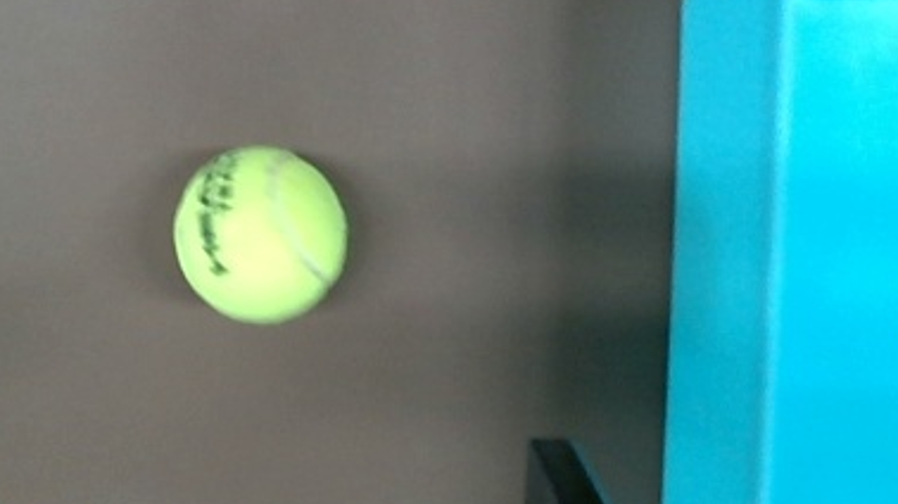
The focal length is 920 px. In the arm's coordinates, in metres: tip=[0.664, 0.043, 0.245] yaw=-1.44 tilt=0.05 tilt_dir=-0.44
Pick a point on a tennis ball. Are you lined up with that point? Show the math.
Tennis ball: at (257, 215)
Where the gripper would land: (277, 250)
Gap right in the image: about -0.006 m
Gap up in the image: about 0.013 m
Image right, in the arm's axes = (cos(yaw), sin(yaw)) = (cos(-1.44), sin(-1.44)) = (0.130, -0.991)
Image up, in the arm's axes = (-sin(yaw), cos(yaw)) = (0.991, 0.130)
Move = gap right * image right + gap up * image up = -0.006 * (0.130, -0.991) + 0.013 * (0.991, 0.130) = (0.012, 0.008) m
Goal = tip + move = (0.664, 0.043) + (0.012, 0.008) = (0.676, 0.051) m
Distance to move = sqrt(0.012^2 + 0.008^2) = 0.014 m
Lined up (within 0.02 m)? 0.014 < 0.02, so yes
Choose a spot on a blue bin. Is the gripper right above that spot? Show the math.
Blue bin: at (875, 367)
Where the gripper would land: (277, 250)
Gap right in the image: about 0.279 m
Gap up in the image: about -0.077 m
Image right, in the arm's axes = (cos(yaw), sin(yaw)) = (cos(-1.44), sin(-1.44)) = (0.130, -0.991)
Image up, in the arm's axes = (-sin(yaw), cos(yaw)) = (0.991, 0.130)
Move = gap right * image right + gap up * image up = 0.279 * (0.130, -0.991) + (-0.077) * (0.991, 0.130) = (-0.040, -0.286) m
Goal = tip + move = (0.664, 0.043) + (-0.040, -0.286) = (0.624, -0.243) m
Distance to move = sqrt((-0.040)^2 + (-0.286)^2) = 0.289 m
Lined up (within 0.02 m)? 0.289 >= 0.02, so no
